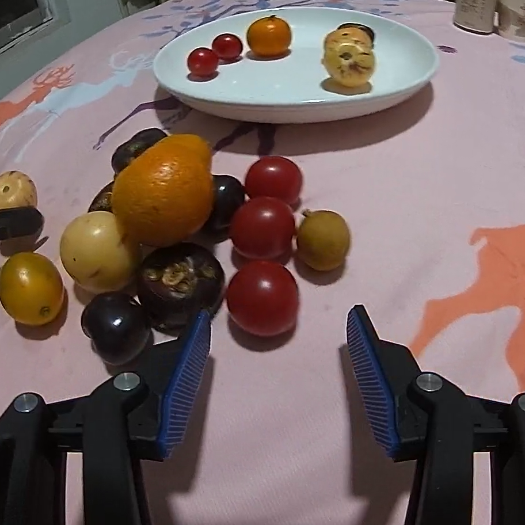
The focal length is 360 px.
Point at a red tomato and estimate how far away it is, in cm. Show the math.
Location: (263, 296)
Edges: (262, 261), (262, 336)
Size in pixels = 336 - 261 = 75 px
True size ≈ 3.0 cm
Depth = focal length · true size / size in pixels = 360 · 3.0 / 75 = 14.4 cm
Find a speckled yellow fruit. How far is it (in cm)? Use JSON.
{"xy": [33, 293], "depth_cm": 13.5}
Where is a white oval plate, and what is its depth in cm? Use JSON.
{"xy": [263, 91], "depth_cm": 28.0}
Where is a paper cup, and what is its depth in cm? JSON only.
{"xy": [515, 2], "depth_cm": 35.9}
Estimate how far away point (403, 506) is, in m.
0.09
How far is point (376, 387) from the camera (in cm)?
8.1
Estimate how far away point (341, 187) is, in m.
0.20
